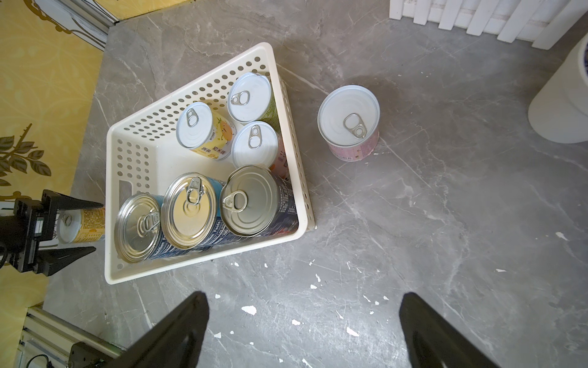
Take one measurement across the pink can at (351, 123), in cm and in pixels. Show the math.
Real size: about 7.2 cm
Edges: (318, 123), (378, 123)
Apparent size = 378 - 318 = 60 px
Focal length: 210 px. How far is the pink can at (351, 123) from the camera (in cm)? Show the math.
Depth = focal length * real size / apparent size = 210 * 7.2 / 60 = 25.2 cm
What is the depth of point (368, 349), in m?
0.26
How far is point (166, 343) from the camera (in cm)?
7.1
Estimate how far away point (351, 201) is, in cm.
29.5
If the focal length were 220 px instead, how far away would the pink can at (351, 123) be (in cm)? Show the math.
Depth = focal length * real size / apparent size = 220 * 7.2 / 60 = 26.4 cm
